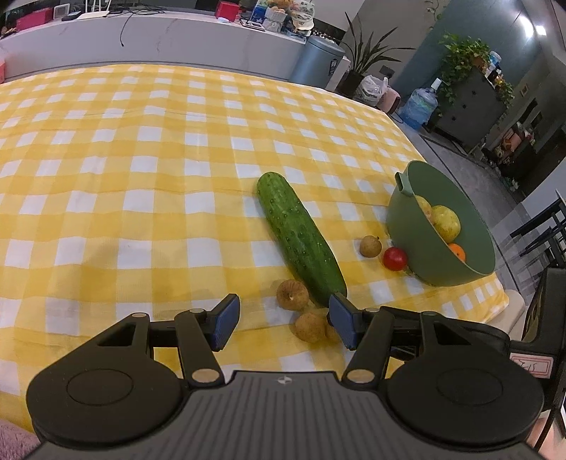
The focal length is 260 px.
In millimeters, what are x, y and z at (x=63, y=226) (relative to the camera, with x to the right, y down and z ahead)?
(-198, -9, 177)

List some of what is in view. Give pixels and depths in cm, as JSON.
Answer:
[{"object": "yellow-and-white checked counter", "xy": [141, 159], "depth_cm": 25.3}, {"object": "green bowl", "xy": [406, 216], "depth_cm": 28.5}, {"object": "shiny red tomato", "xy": [394, 259], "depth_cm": 29.2}]

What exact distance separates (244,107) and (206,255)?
11.06 inches

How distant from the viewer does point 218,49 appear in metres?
1.274

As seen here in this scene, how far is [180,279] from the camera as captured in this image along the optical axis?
20.2 cm

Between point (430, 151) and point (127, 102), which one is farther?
point (430, 151)

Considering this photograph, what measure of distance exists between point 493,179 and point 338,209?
4.107 meters

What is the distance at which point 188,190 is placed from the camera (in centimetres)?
25.5

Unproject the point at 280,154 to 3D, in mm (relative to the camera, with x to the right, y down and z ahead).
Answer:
(-4, -112, 349)

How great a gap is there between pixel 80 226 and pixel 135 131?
14.9cm

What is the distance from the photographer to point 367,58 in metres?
1.613

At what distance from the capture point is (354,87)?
6.026 feet

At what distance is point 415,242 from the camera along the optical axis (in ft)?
0.925

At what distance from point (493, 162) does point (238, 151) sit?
511.5 centimetres

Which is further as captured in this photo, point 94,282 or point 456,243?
point 456,243

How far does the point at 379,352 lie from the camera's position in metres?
0.069

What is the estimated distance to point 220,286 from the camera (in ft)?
0.699

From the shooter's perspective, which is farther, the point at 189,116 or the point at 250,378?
the point at 189,116
